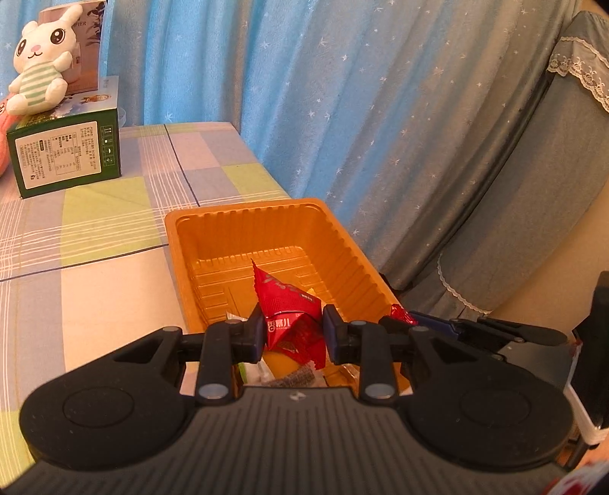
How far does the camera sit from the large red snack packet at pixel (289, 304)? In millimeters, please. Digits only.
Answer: 141
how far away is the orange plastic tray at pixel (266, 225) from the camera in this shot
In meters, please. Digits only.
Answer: 0.377
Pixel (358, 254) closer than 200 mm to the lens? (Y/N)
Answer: N
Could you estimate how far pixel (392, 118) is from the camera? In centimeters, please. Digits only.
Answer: 85.2
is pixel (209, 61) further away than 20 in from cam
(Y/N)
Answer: Y
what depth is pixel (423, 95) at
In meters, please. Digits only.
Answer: 0.790
